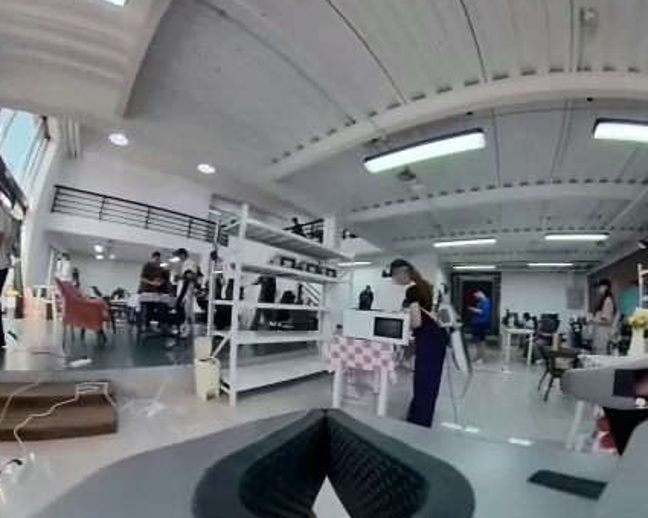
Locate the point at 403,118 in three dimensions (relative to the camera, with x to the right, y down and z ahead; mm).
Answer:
(689, -1270, 1888)

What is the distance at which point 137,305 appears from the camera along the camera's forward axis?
2.81 metres

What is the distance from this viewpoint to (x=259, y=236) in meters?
2.75

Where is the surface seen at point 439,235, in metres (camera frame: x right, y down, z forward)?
(2.632, -0.596, 4.991)

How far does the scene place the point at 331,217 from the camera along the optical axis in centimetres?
410.4

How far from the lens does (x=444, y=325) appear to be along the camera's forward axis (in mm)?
1659

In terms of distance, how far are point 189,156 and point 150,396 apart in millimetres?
2565

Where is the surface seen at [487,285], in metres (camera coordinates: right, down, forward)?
(4.054, 0.541, 5.008)

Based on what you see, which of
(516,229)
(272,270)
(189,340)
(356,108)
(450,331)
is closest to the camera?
(450,331)

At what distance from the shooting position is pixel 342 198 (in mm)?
3948

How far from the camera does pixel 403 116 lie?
188.6 cm

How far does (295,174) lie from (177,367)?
9.404ft

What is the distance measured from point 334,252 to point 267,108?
1.98m

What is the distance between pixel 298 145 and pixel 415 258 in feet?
13.14

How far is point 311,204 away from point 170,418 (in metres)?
3.38

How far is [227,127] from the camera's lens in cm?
233.5

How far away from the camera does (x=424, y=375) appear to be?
64.32 inches

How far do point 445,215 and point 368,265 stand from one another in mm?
2294

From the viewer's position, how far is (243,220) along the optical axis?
2.19m

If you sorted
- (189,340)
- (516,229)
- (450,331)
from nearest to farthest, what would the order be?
(450,331)
(189,340)
(516,229)

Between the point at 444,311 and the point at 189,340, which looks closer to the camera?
the point at 444,311

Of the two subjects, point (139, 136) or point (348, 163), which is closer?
point (139, 136)

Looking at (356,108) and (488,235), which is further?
(488,235)
